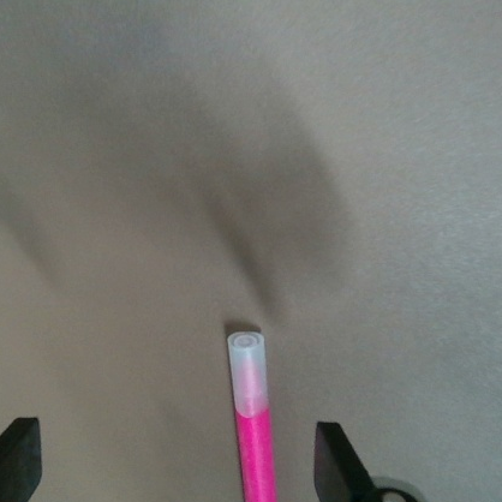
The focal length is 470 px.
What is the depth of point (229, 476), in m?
0.24
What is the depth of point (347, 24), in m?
0.15
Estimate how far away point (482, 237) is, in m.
0.17
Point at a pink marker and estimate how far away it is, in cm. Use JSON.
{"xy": [254, 444], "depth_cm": 21.6}
